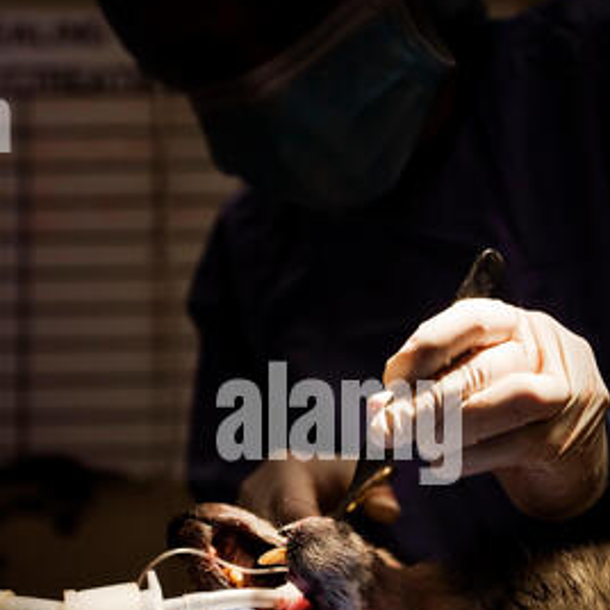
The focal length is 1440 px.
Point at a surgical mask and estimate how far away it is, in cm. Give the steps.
Location: (331, 105)
Edge pixels: (235, 174), (431, 33)
Size in the image = √((431 − 235)² + (174 − 33)²) = 241 px
Real size ≈ 17.2 cm
Depth = focal length × real size ÷ size in the image = 1440 × 17.2 ÷ 241 = 102.8 cm
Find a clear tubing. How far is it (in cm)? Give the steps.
Location: (221, 602)
Edge pixels: (162, 608), (281, 597)
Size in the image = √((281 − 162)² + (608 − 597)²) = 120 px
Real size ≈ 6.7 cm
Depth = focal length × real size ÷ size in the image = 1440 × 6.7 ÷ 120 = 80.4 cm
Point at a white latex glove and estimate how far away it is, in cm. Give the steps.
Location: (513, 401)
Edge pixels: (433, 317), (602, 492)
Size in the image = √((602 − 433)² + (492 − 317)²) = 243 px
Real size ≈ 13.4 cm
Depth = focal length × real size ÷ size in the image = 1440 × 13.4 ÷ 243 = 79.4 cm
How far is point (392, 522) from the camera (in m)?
0.903
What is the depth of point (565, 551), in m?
0.901
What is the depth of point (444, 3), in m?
1.046
